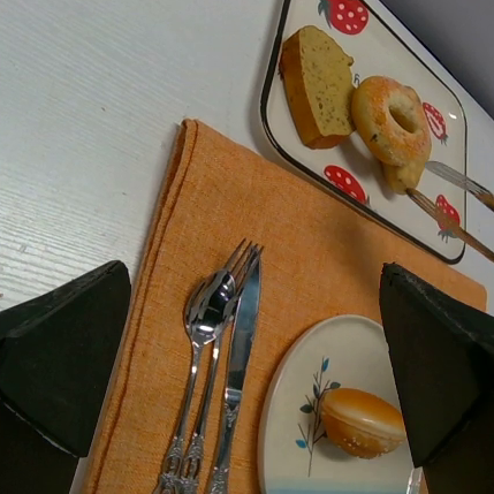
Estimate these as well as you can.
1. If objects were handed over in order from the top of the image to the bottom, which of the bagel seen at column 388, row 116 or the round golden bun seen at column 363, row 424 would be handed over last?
the round golden bun
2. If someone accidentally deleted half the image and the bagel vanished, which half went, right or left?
right
